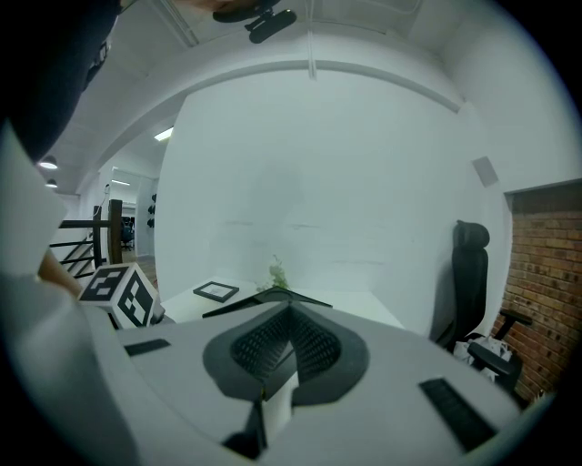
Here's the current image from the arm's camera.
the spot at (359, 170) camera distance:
57.7cm
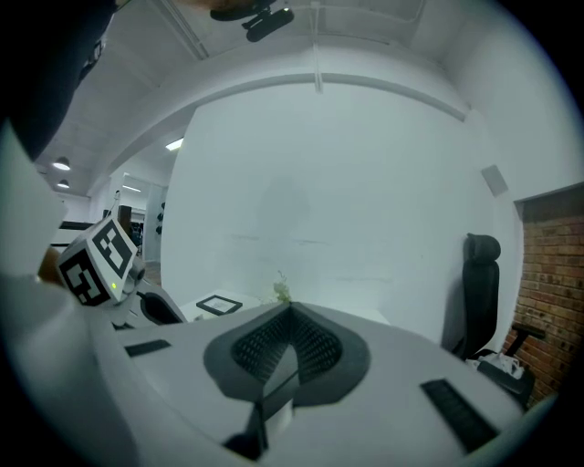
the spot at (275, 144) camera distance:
64.3cm
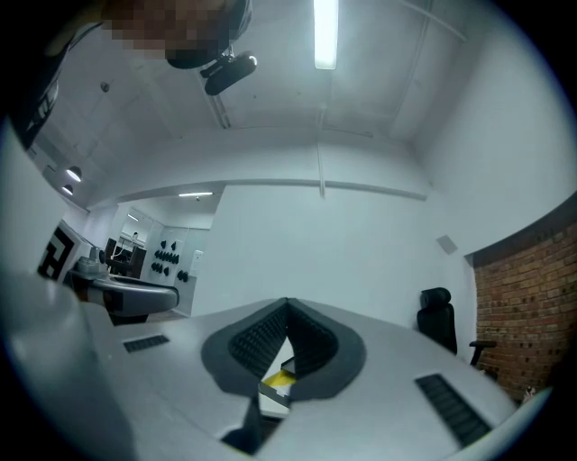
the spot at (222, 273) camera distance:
98.7cm
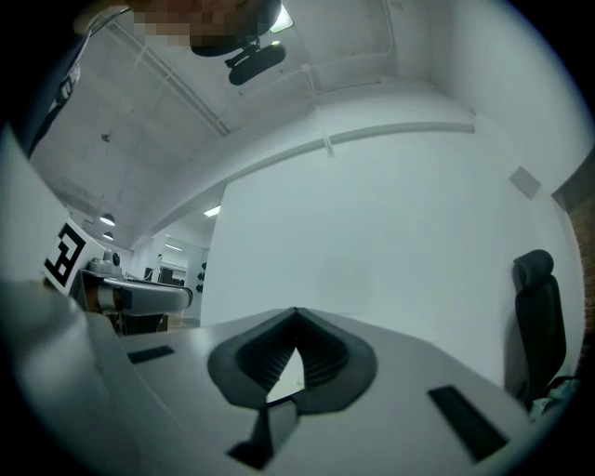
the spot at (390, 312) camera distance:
46.7cm
